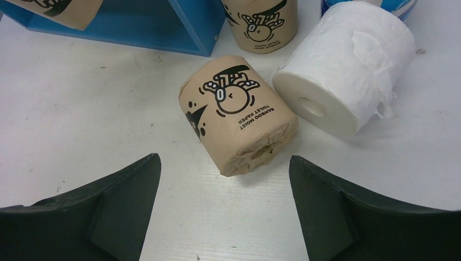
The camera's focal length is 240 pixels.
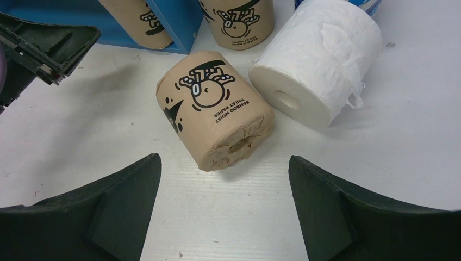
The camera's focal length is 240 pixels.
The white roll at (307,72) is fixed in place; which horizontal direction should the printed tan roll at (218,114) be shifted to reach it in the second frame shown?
right
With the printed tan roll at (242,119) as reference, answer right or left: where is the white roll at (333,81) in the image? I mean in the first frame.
right
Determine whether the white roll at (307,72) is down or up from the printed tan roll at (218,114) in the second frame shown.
up
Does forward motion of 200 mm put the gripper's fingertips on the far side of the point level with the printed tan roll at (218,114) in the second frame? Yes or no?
yes
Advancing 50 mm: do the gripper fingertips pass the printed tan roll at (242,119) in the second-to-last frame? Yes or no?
no
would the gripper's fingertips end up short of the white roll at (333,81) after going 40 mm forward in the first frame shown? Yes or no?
yes
